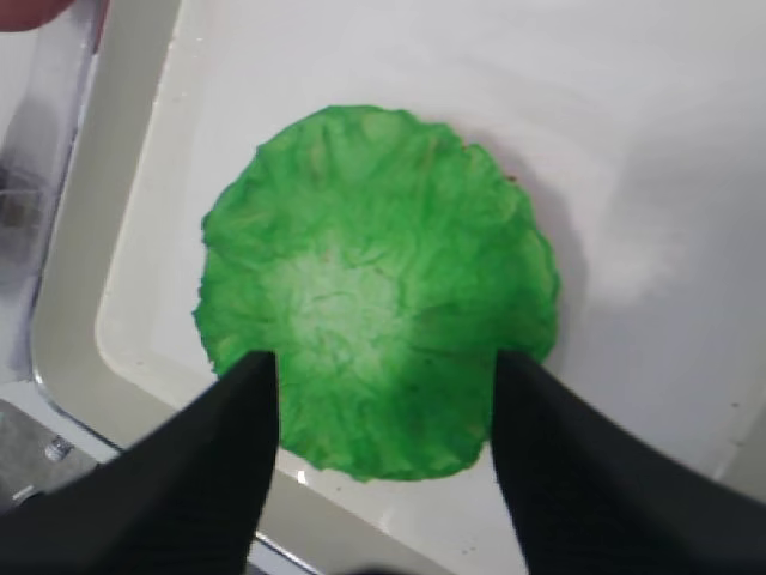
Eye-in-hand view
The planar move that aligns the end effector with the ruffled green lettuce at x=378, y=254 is 2 mm left and 4 mm up.
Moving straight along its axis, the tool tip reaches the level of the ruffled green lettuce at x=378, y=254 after 69 mm.
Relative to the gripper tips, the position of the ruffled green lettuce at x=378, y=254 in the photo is higher.
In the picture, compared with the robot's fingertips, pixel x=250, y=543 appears lower.
